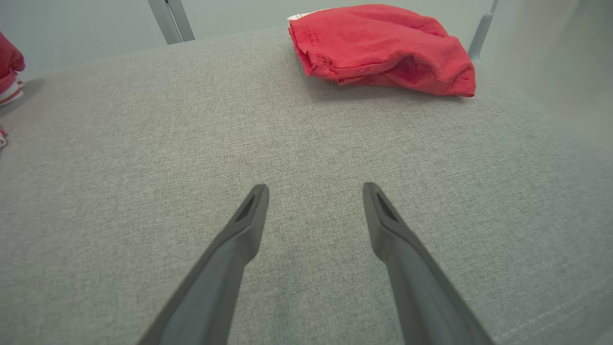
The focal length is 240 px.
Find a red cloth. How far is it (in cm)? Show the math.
Location: (367, 44)
Opposite edges: (292, 37), (468, 55)
Size in the image = sqrt((468 - 292)^2 + (55 - 37)^2) = 177 px
True size ≈ 16.0 cm
Depth = focal length * true size / size in the image = 240 * 16.0 / 177 = 21.7 cm
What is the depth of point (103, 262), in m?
0.134
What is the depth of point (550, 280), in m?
0.127
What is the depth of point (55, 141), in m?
0.196
